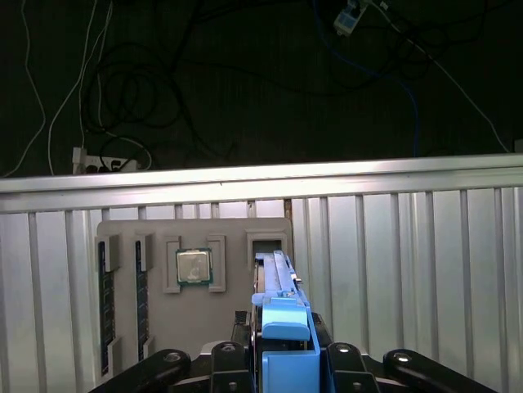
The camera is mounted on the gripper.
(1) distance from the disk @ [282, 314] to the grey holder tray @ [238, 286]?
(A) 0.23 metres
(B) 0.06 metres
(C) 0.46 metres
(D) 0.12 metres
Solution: A
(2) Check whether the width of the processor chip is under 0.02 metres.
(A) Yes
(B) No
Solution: B
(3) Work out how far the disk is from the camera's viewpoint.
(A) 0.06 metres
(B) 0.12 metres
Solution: B
